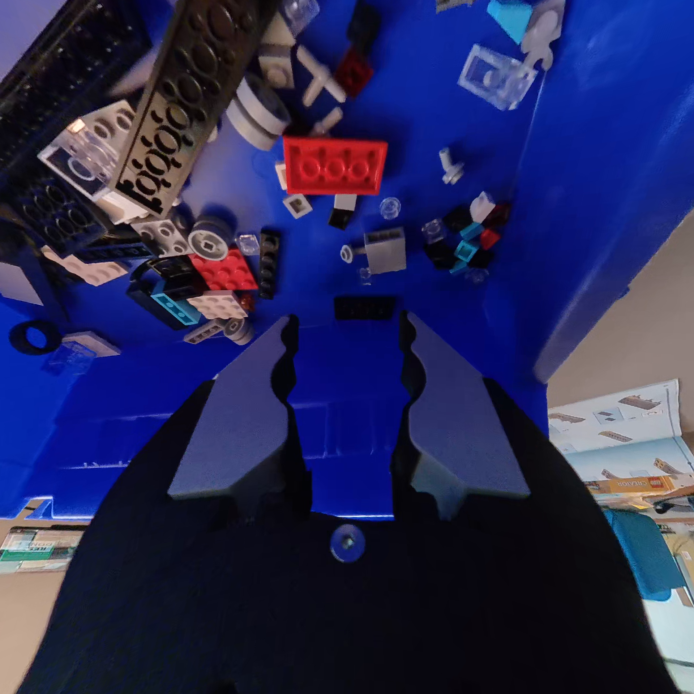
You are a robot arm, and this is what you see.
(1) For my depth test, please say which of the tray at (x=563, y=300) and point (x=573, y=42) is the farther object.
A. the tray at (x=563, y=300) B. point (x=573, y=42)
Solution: A
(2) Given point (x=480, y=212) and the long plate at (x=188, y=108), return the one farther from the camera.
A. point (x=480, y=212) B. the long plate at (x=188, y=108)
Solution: A
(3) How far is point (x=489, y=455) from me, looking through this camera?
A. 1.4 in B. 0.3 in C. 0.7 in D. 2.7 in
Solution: D
